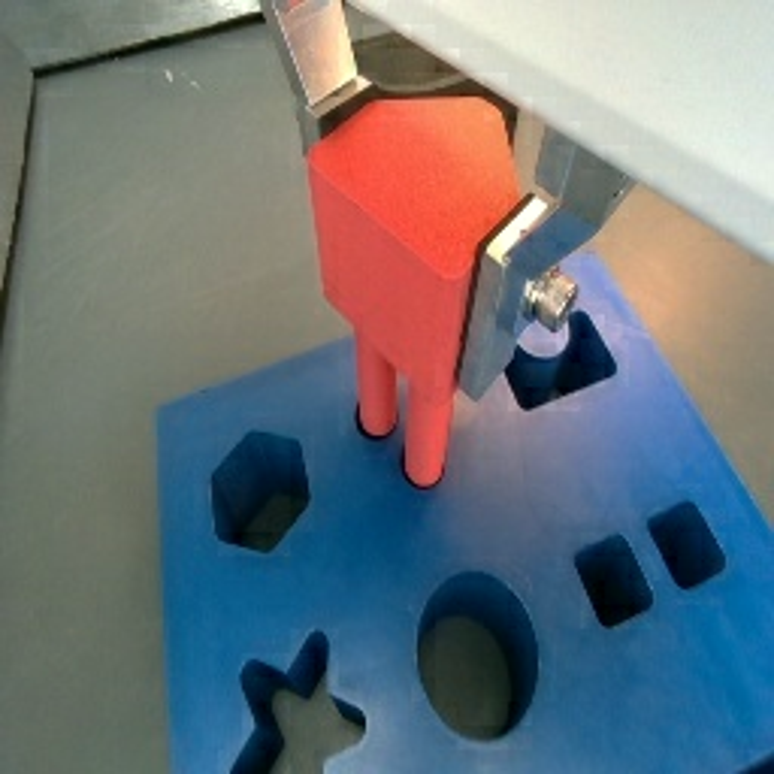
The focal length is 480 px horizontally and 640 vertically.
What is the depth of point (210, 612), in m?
0.176
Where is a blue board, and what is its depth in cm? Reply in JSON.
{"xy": [585, 512], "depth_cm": 18.7}
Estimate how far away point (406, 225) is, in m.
0.119
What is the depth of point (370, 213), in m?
0.121
